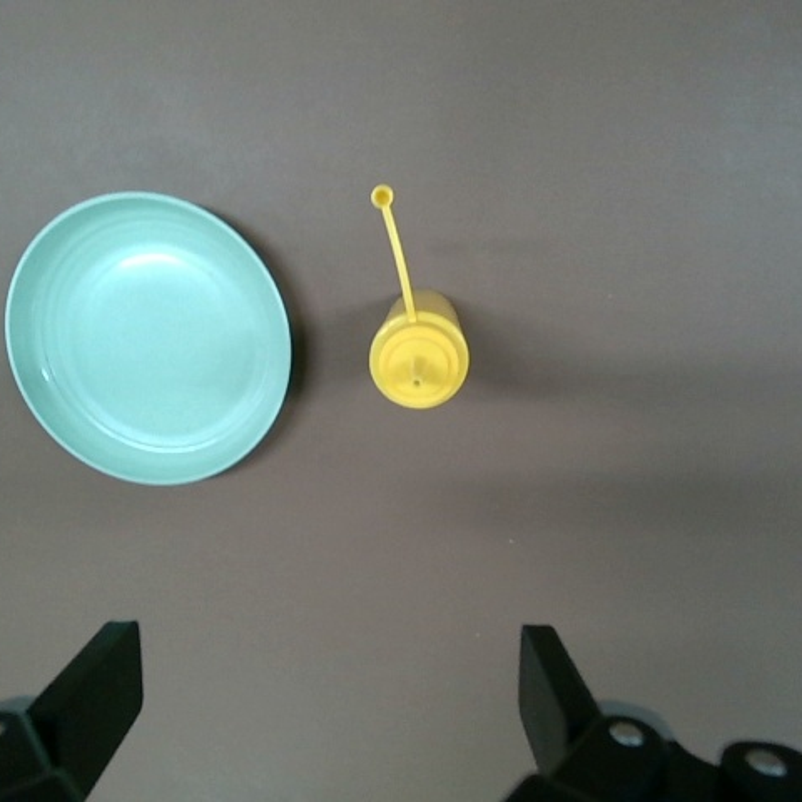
Left or right: where is the mint green plate at (147, 333) relative to the jaws?
Answer:
left
How should I move, left or right, to get my gripper in line with the yellow squeeze bottle at (418, 355)?
Answer:
right
To center the gripper's aim on the yellow squeeze bottle at (418, 355), which vertical direction in the camera picture?
Answer:
up
How far is the yellow squeeze bottle at (418, 355) in front of your fingers, counting only the gripper's forward direction? (in centimeters) Digits only.
Answer:
14.2
